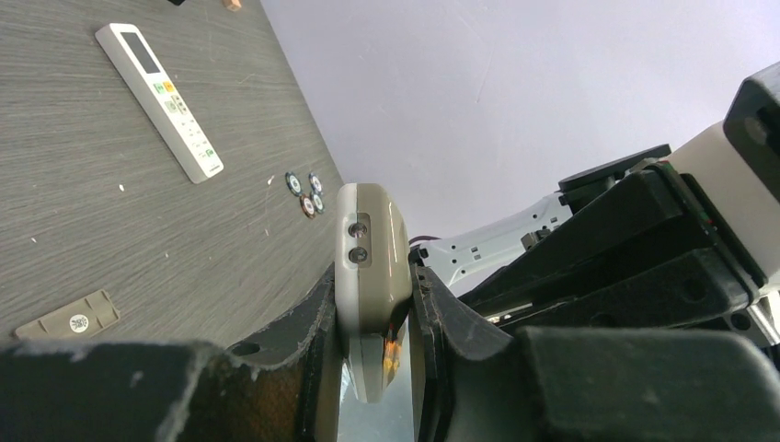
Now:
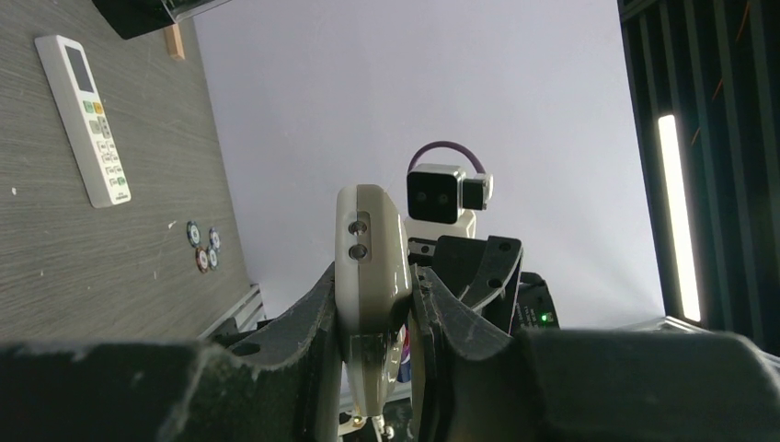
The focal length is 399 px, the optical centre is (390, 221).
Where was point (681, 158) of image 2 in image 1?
out of view
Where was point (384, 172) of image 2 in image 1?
[472, 72]
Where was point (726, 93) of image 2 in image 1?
out of view
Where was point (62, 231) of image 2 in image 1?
[172, 213]
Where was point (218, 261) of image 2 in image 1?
[323, 203]
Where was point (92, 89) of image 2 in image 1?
[158, 69]
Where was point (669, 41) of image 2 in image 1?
out of view
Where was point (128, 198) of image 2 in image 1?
[221, 167]
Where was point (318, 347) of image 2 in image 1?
on the gripper
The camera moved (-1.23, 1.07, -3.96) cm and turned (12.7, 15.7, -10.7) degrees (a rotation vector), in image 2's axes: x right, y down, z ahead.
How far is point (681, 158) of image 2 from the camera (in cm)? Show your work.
Match in image 1: out of view, so can't triangulate
Depth by eye ≈ 223.6 cm
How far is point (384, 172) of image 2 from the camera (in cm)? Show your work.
Match in image 1: (472, 72)
Lens distortion: small
Corrected for the turn = (472, 72) rotated by (-12.7, -15.7, 10.7) degrees = (377, 175)
Parallax in x = 377 - 384 = -7 px, too small to triangulate
Depth by eye ≈ 86.1 cm
